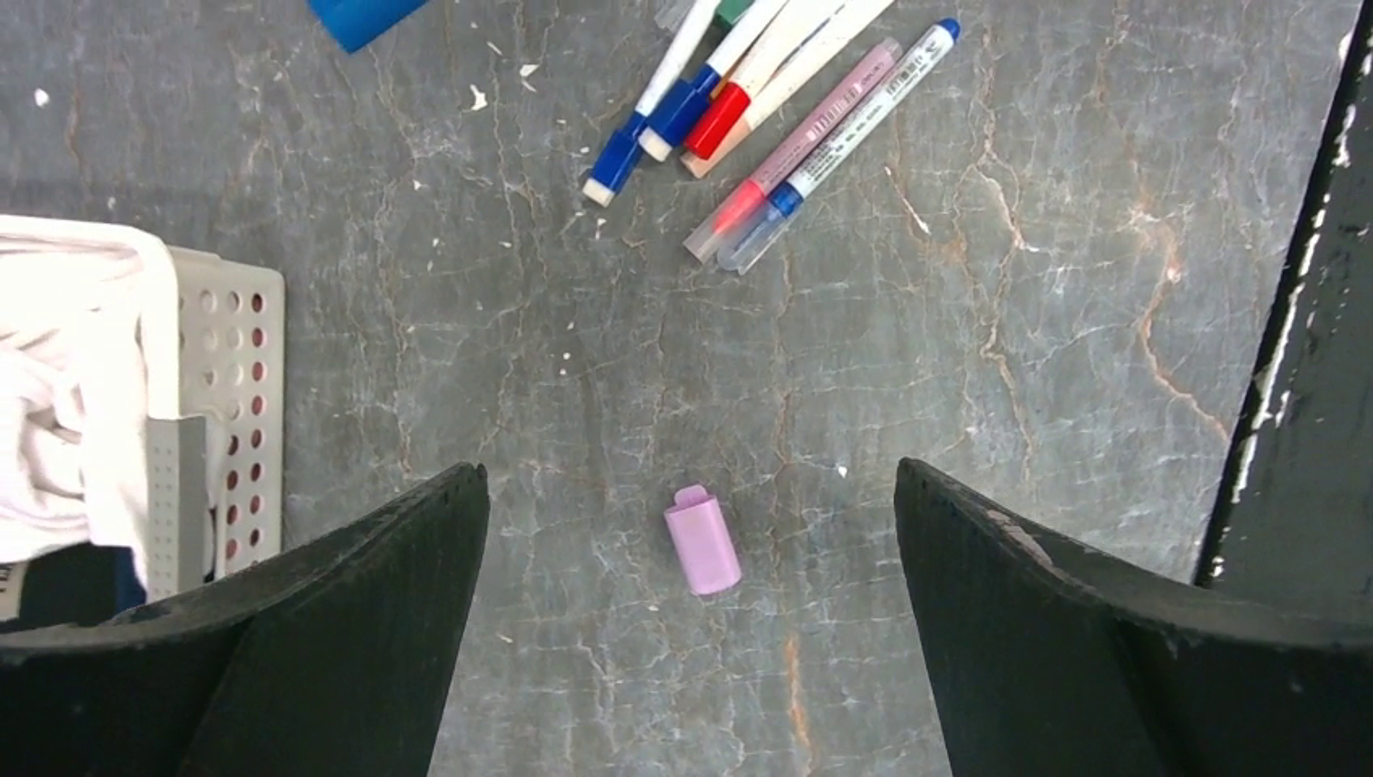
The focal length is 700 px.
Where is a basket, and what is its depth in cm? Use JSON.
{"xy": [212, 322], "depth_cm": 26.7}
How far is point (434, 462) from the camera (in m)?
0.32
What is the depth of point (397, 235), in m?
0.31
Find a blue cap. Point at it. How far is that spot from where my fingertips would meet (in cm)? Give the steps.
Where the fingertips would meet: at (688, 478), depth ≈ 14.9 cm
Blue cap: at (684, 104), depth ≈ 28.0 cm
Ahead = object depth − fingertip depth = 28.0 − 14.9 = 13.1 cm
Right of the fingertips ≈ -0.3 cm
Down from the fingertips ≈ -13.3 cm
Distance = √(ahead² + right² + down²) = √(13.1² + (-0.3)² + (-13.3)²) = 18.7 cm
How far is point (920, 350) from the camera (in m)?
0.30
